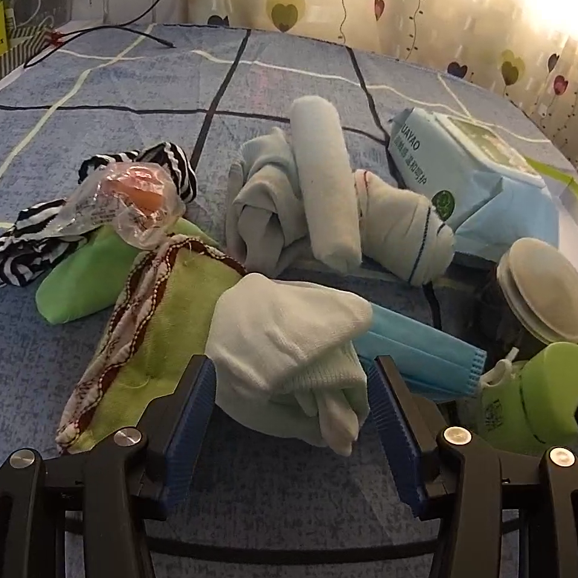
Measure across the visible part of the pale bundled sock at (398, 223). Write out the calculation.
Real size ≈ 4.8 cm
Edges: (375, 260), (418, 193)
Size in the image = sqrt((418 - 375)^2 + (260 - 193)^2) = 80 px
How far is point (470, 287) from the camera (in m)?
0.231
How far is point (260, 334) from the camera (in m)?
0.128
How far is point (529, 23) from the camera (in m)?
0.489
